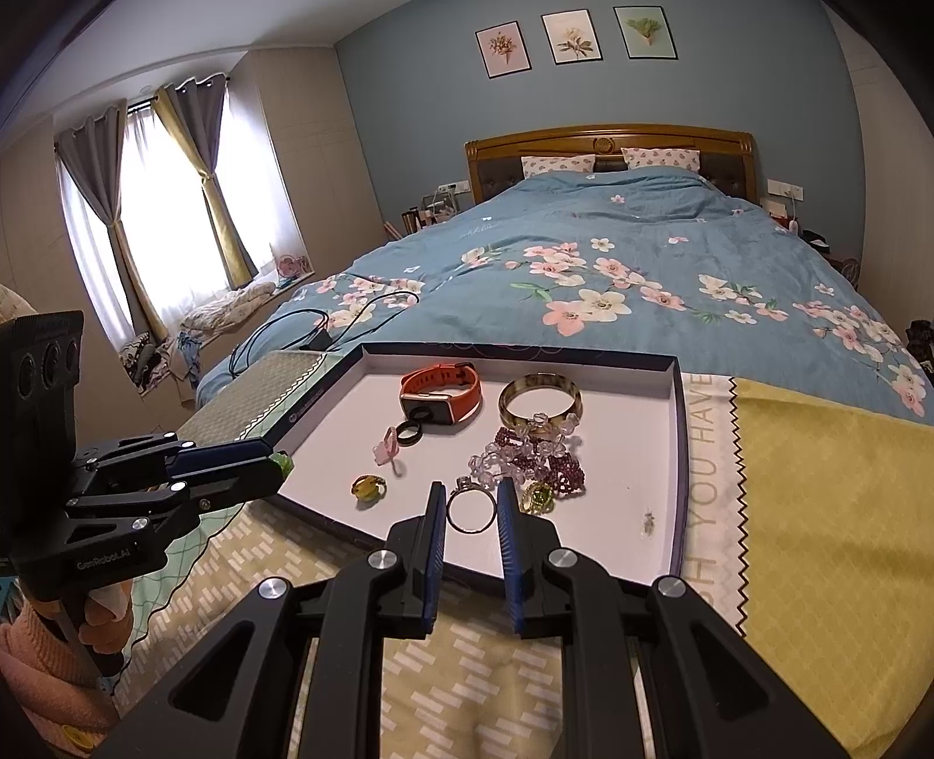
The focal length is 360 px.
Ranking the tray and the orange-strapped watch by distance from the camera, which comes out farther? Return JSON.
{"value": "orange-strapped watch"}

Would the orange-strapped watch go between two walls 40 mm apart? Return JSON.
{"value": false}

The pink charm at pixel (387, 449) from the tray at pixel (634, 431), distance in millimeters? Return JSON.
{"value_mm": 175}

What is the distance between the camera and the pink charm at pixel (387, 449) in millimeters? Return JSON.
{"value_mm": 254}

